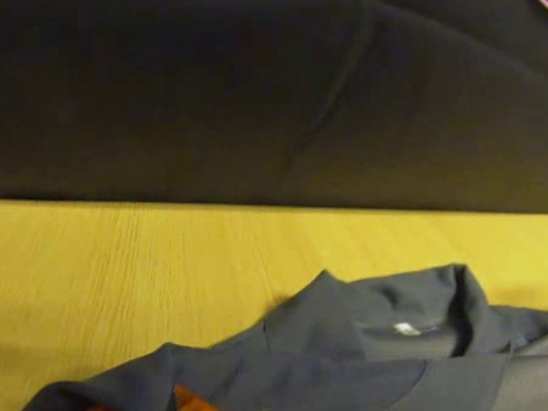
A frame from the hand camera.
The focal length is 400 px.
<question>Could you estimate how much farther the surface at [292, 15] is from the camera than the surface at [436, 393]?</question>
<answer>4.1 cm.</answer>
<question>How far is the surface at [389, 326] away from the surface at [328, 266]?</question>
<answer>9.2 cm.</answer>
<question>Is it the surface at [263, 43] or the surface at [328, 266] that's farther from the camera?</question>
<answer>The surface at [328, 266].</answer>
<question>How far is the surface at [143, 128] from where the picture was taken?</question>
<answer>31.2 cm.</answer>
<question>How far back from the lens is the surface at [128, 150]?</question>
<answer>32.8 cm.</answer>
<question>depth from camera for the surface at [389, 326]</question>
<answer>29.4 cm.</answer>
